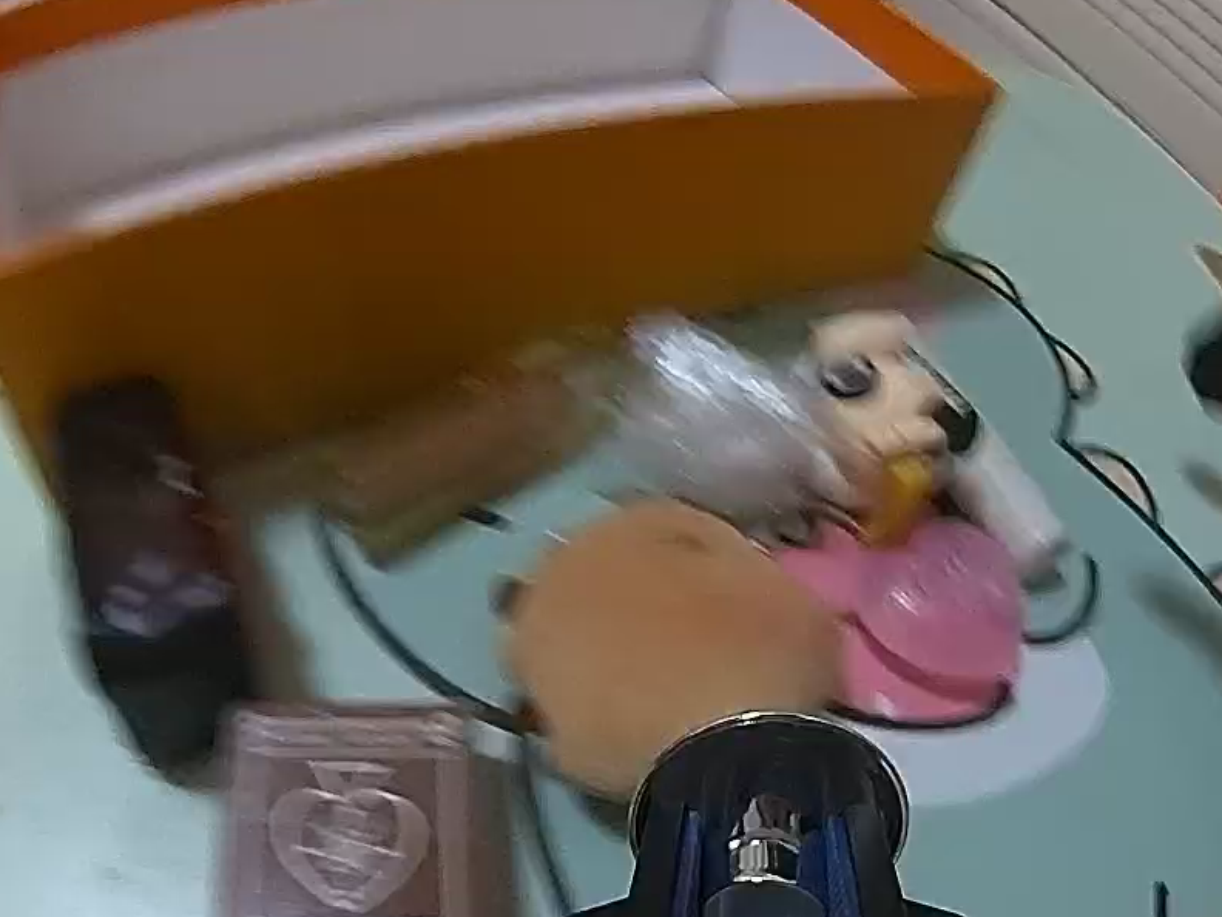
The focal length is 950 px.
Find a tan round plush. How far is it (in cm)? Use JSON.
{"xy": [651, 622], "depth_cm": 14.5}
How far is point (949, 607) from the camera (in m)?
0.193
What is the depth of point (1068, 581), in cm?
21.9
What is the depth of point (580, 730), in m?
0.138
